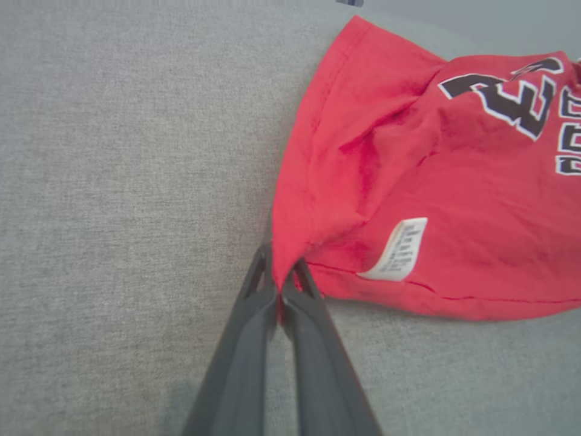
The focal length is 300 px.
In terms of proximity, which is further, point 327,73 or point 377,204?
point 327,73

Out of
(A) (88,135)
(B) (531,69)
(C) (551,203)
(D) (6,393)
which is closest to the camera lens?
(D) (6,393)

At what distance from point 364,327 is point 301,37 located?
0.785 feet

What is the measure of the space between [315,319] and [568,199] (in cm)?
20.2

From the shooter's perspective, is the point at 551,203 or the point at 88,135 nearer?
the point at 88,135

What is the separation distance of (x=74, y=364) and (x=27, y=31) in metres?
0.216

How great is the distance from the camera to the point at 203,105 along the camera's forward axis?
0.606ft

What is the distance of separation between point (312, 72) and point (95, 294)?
0.675 feet

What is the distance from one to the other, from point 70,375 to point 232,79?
187mm

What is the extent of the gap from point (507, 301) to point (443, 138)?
9.8 centimetres

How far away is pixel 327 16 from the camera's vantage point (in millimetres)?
302

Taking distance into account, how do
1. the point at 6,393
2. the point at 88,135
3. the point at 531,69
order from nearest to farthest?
the point at 6,393 < the point at 88,135 < the point at 531,69

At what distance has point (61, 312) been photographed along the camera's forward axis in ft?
0.388

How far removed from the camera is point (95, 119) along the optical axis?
0.161 m

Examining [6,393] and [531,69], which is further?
[531,69]

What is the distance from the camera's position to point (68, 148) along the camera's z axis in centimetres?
14.9

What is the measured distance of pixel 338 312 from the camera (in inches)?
5.90

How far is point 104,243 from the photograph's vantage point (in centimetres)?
13.3

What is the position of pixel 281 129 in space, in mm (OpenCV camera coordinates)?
(-6, -56, 191)

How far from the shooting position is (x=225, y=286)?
0.458 feet

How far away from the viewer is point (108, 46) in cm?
19.2

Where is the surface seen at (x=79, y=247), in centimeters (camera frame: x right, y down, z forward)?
(-9.3, 1.3, 13.0)

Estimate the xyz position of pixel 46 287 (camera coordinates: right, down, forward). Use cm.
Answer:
(-10.1, 2.9, 12.0)
